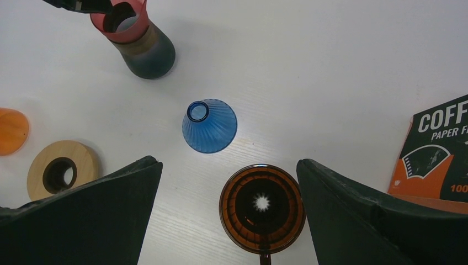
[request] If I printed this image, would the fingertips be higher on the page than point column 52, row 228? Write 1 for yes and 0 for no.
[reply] 1
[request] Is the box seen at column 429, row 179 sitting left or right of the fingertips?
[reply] Right
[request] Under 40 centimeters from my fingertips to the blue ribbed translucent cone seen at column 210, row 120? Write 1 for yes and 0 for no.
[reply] 1
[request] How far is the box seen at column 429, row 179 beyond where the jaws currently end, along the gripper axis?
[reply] 5.5 centimeters
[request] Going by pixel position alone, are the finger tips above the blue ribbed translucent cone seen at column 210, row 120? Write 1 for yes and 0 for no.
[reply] 0
